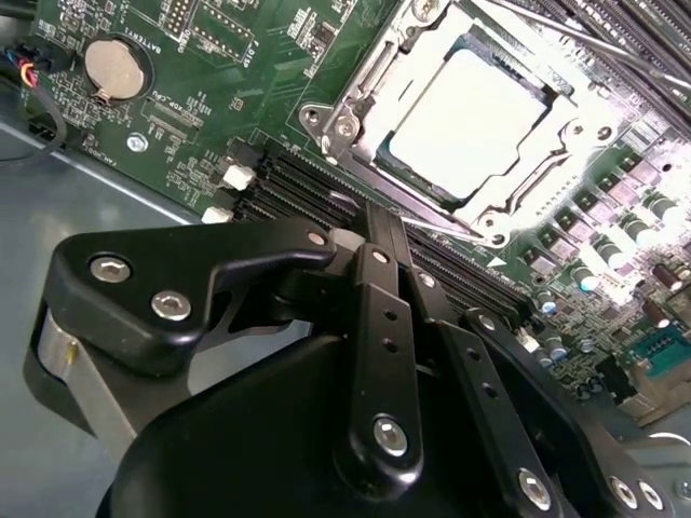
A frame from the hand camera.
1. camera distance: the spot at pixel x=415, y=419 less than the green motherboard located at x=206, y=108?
Yes
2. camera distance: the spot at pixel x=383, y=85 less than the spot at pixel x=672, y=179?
Yes
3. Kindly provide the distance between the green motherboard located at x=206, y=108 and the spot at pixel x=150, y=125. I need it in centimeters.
2.4 centimeters
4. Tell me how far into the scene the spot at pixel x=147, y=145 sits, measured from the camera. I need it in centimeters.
16.8 centimeters
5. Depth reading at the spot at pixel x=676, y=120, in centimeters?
15.2 centimeters
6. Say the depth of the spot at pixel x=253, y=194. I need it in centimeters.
17.1 centimeters
